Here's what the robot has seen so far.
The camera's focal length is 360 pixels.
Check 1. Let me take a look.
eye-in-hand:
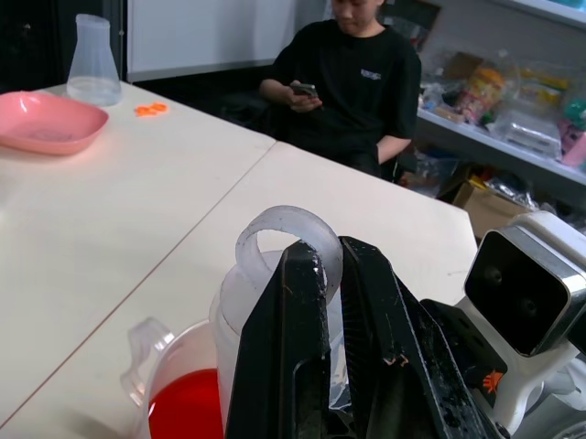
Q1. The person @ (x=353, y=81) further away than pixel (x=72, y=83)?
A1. Yes.

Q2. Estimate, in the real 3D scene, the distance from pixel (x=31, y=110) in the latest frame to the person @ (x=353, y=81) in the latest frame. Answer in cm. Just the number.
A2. 90.9

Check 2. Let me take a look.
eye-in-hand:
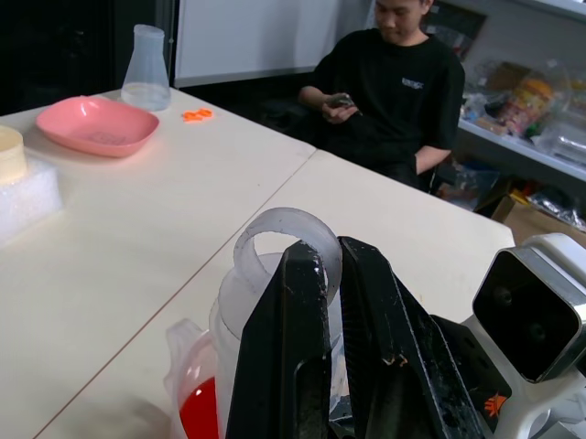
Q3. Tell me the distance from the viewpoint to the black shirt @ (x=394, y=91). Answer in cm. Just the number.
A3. 115.6

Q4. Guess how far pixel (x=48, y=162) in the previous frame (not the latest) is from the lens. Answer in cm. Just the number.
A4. 46.5

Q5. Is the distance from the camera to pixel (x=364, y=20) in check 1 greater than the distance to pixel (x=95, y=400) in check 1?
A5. Yes.

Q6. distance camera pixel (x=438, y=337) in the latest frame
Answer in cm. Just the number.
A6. 6.6

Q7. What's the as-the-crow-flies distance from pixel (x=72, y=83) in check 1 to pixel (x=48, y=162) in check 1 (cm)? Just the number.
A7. 21.9

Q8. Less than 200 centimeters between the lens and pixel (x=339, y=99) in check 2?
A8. Yes.

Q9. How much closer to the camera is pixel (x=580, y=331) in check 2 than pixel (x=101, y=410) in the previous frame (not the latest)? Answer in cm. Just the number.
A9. 13.5

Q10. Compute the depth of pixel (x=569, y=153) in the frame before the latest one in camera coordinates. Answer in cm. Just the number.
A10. 133.1

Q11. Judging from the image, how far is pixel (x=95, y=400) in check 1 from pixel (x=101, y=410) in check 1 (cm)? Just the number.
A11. 0.9

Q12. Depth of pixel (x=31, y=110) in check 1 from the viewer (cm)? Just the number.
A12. 52.0

